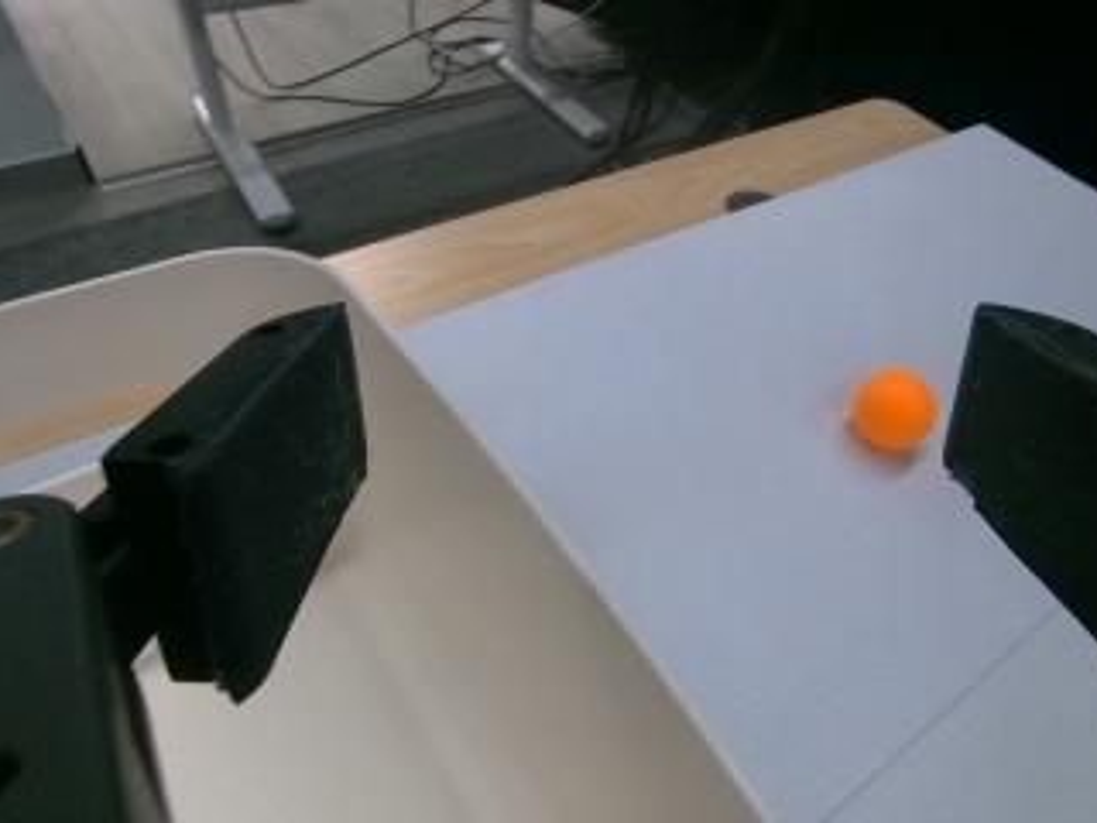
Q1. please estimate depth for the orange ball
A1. The orange ball sits about 0.362 m away.

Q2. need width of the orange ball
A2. roughly 0.039 m

